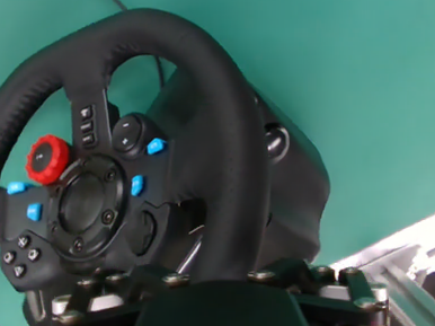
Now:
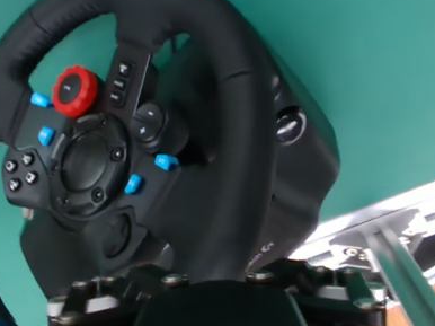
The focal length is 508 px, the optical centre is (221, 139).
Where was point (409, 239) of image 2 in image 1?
[415, 275]
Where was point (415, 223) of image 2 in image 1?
[418, 259]
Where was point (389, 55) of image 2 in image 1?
[375, 95]
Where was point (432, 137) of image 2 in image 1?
[424, 171]
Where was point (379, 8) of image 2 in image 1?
[362, 52]
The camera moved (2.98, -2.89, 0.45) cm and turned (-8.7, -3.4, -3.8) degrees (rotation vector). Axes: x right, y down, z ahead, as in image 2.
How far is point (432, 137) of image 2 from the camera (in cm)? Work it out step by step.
Match in image 1: (424, 171)
Lens distortion: small
Without the rotation = (424, 171) rotated by (8.7, 3.4, 3.8) degrees = (460, 108)
Disparity in y = 108 - 137 = -29 px
Pixels from centre = 108 - 139 = -31 px
Depth = (focal length · move down - pixels from centre · move ahead) / disparity = (508 · (-2.89) - (-31) · 0.45) / (-29) = (-1468.12 - (-13.95)) / (-29) = -1454.17 / (-29) = 50.1 cm
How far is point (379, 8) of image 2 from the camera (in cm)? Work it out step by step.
Match in image 1: (362, 52)
Lens distortion: small
Without the rotation = (362, 52) rotated by (8.7, 3.4, 3.8) degrees = (410, -21)
Disparity in x = 410 - 379 = 31 px
Pixels from centre = 410 - 221 = 189 px
Depth = (focal length · move right - pixels from centre · move ahead) / disparity = (508 · 2.98 - 189 · 0.45) / 31 = (1513.84 - 85.05) / 31 = 1428.79 / 31 = 46.1 cm
